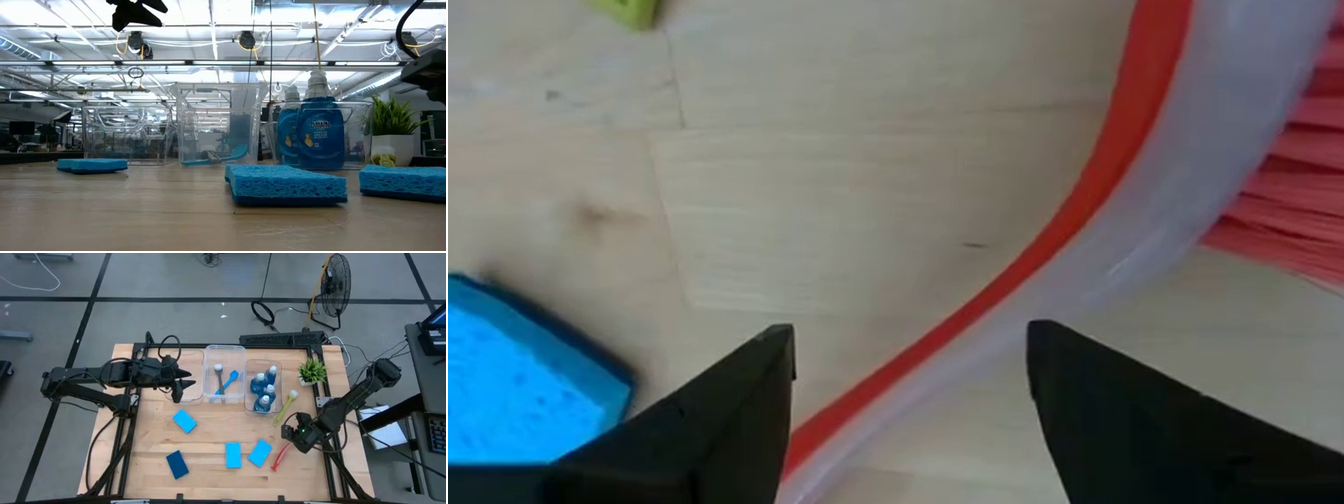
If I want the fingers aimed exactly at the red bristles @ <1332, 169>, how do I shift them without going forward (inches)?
right 2.7 inches / up 1.3 inches
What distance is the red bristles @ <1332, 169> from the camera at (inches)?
3.8 inches
